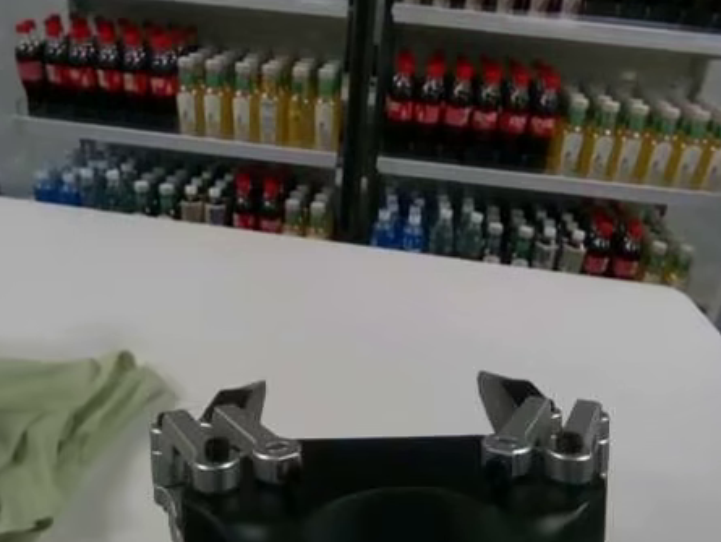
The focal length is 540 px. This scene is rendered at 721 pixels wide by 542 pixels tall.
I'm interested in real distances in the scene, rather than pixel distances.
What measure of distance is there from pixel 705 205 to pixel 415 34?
873 millimetres

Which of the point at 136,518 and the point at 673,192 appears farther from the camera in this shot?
the point at 673,192

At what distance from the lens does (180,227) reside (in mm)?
719

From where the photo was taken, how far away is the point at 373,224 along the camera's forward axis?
1.443 m

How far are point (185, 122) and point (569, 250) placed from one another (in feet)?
3.467

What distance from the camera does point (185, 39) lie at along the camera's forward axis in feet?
4.752

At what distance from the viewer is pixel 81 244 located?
2.157 feet

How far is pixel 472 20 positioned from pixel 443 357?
1000mm

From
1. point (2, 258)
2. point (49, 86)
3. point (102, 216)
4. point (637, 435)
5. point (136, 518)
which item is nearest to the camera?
point (136, 518)

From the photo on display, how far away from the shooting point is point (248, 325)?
53.4cm

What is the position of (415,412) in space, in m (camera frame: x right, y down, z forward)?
(0.046, 0.118, 0.446)

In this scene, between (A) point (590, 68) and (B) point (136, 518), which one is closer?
(B) point (136, 518)

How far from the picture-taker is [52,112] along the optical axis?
1.436m

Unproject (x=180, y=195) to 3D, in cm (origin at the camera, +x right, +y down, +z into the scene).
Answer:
(-51.0, -21.3, 152.4)

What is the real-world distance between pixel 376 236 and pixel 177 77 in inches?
25.81

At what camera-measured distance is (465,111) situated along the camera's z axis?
1.324 metres

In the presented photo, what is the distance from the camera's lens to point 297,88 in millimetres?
1358

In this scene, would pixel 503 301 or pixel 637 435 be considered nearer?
pixel 637 435

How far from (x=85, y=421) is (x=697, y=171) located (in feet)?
4.656

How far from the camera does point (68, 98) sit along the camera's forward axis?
4.647 feet

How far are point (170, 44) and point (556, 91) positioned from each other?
974mm

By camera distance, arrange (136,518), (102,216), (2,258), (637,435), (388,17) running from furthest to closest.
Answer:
(388,17)
(102,216)
(2,258)
(637,435)
(136,518)

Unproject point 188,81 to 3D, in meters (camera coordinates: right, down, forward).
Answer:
(-0.437, -0.480, 1.366)
